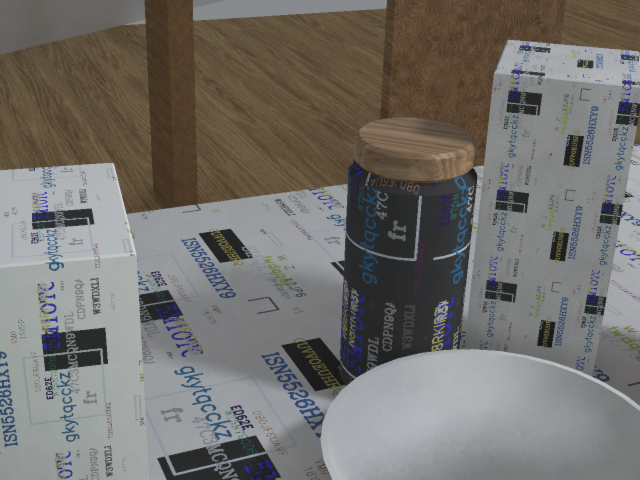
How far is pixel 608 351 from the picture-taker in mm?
601

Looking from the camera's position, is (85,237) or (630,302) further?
(630,302)

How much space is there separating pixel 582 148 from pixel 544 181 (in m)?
0.03

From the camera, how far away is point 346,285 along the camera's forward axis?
528 millimetres

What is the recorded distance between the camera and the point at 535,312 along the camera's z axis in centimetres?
51.9

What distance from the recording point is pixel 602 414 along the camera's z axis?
490mm

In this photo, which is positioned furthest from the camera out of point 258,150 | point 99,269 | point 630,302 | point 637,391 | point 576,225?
point 258,150

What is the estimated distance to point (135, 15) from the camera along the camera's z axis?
15.140 feet

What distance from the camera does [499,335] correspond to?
1.738ft

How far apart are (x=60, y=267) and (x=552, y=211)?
0.869 feet

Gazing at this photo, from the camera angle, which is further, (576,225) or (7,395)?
(576,225)

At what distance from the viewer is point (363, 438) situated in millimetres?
481

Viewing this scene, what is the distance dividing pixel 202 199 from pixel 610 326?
2145 mm

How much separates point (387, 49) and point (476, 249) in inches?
72.36

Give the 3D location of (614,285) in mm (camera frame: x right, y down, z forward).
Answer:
(206, 32, 682)

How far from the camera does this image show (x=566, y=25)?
4.83 meters

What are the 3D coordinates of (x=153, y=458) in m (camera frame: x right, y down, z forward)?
(-0.084, 0.111, 0.494)
